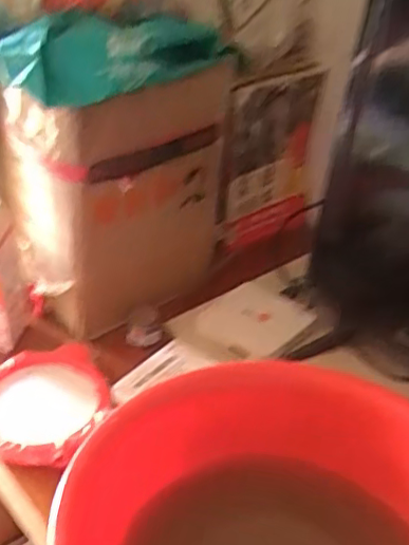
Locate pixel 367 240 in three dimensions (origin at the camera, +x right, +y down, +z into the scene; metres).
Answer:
(0.210, -0.036, 0.921)

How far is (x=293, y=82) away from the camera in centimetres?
91.1

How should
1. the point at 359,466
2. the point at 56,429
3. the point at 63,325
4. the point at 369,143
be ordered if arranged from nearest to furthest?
the point at 359,466
the point at 56,429
the point at 63,325
the point at 369,143

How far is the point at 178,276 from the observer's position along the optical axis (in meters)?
0.838

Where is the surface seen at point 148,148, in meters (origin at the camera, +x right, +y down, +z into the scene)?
(-0.060, -0.123, 0.696)

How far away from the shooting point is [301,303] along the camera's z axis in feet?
2.711

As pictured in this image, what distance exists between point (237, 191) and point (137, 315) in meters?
0.237

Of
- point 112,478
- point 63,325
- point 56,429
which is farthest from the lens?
point 63,325

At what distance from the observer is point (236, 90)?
2.696 feet

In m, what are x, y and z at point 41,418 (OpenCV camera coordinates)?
(-0.183, 0.163, 0.700)

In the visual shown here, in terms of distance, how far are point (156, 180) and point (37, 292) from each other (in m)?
0.212

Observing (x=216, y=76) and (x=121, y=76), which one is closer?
(x=121, y=76)

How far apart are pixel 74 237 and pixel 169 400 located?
24.2 centimetres

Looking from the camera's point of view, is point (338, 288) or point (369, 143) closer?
point (338, 288)

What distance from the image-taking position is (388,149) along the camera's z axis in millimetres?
1834

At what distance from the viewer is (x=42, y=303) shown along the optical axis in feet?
2.668

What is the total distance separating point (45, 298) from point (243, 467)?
13.78 inches

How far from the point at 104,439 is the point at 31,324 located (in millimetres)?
337

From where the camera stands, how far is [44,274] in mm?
786

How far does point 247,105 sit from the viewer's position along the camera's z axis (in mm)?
871

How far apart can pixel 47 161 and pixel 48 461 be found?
31.0 centimetres

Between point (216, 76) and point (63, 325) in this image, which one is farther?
point (63, 325)

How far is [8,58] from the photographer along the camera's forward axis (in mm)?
640
